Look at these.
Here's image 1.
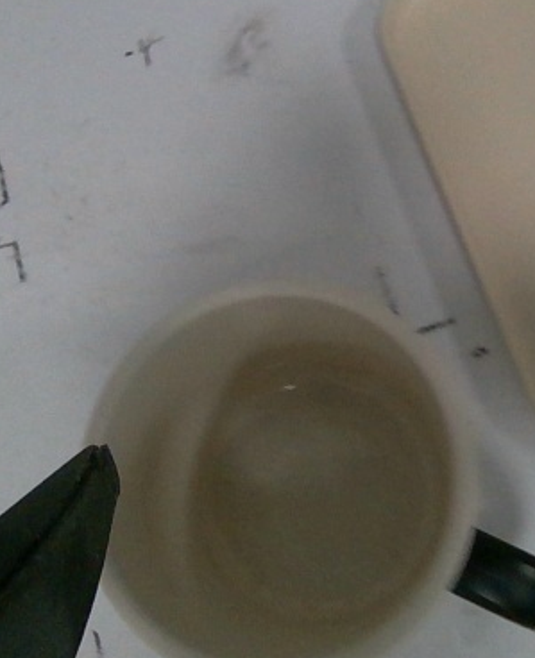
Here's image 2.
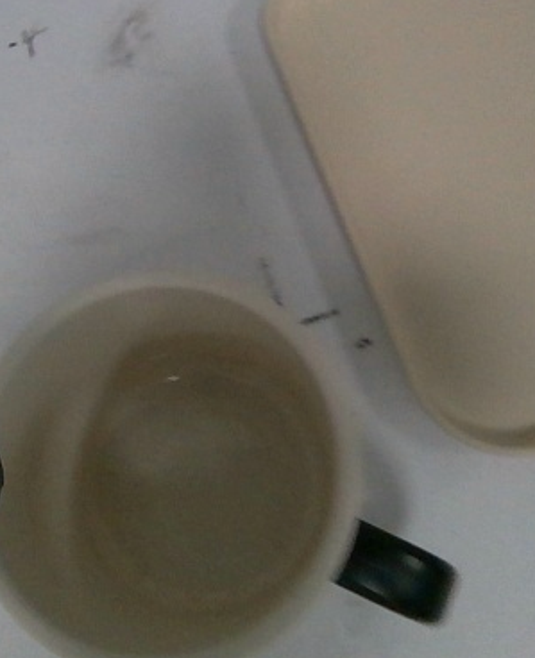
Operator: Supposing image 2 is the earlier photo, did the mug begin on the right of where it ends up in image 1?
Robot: no
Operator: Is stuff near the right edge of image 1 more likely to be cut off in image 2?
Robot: no
